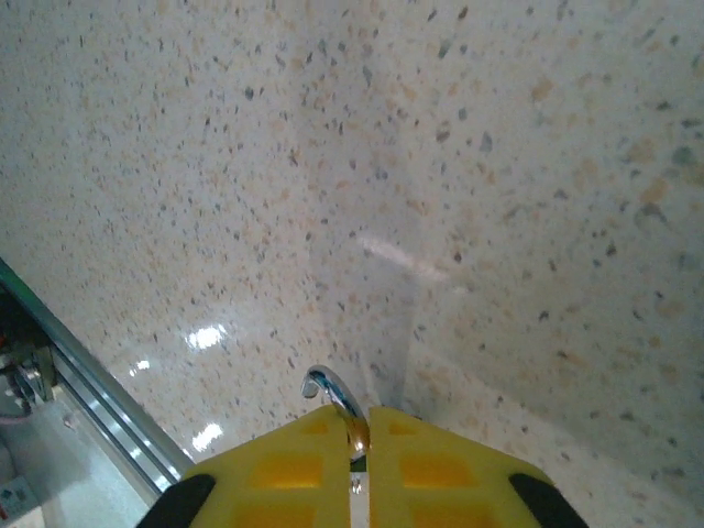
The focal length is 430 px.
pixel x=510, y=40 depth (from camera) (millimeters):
79
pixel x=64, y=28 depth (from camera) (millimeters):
181
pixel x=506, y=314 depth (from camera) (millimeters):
95
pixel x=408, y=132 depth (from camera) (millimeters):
97
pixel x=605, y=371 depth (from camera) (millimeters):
86
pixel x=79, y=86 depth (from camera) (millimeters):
187
